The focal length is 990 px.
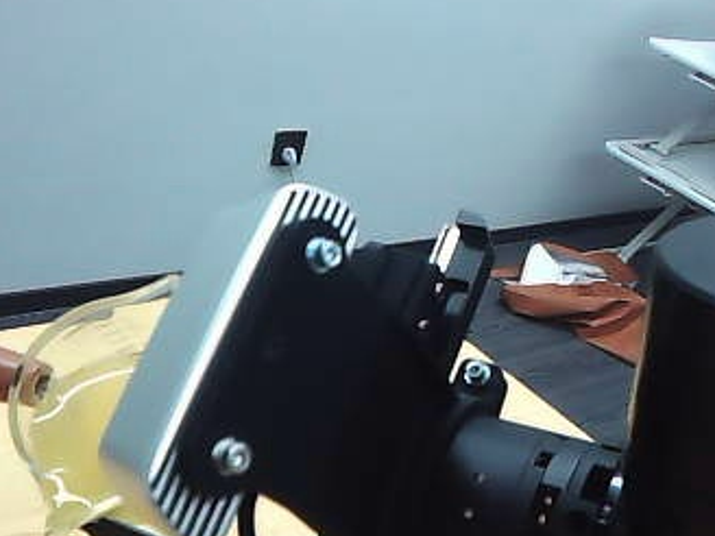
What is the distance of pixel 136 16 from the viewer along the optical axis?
2.048m

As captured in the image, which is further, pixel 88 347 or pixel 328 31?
pixel 328 31

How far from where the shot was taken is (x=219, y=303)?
19.0cm

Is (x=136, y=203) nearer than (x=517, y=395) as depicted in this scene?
No

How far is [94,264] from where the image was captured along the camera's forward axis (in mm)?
2294

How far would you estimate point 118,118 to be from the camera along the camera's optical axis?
2143mm

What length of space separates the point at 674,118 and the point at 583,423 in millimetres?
1444

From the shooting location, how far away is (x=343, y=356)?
0.203 meters

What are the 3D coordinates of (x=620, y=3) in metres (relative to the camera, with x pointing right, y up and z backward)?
(0.757, 0.757, -2.921)

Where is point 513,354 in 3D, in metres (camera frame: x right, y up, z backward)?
(0.418, -0.230, -2.625)

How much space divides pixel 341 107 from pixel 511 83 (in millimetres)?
586

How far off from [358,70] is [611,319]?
102.1 cm

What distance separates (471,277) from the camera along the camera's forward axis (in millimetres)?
280

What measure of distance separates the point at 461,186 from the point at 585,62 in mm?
515

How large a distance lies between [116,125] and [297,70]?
46.0cm

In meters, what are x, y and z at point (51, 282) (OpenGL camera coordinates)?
(-0.680, -0.034, -2.243)

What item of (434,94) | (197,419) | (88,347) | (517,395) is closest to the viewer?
(197,419)

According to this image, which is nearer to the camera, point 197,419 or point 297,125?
point 197,419

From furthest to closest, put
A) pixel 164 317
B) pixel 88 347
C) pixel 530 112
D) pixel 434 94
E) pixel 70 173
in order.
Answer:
pixel 530 112 > pixel 434 94 > pixel 70 173 > pixel 88 347 > pixel 164 317

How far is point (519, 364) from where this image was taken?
2582 mm

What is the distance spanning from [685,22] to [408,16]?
112.2 cm

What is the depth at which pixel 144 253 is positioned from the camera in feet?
7.790

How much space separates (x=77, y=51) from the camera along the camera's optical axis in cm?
200.4
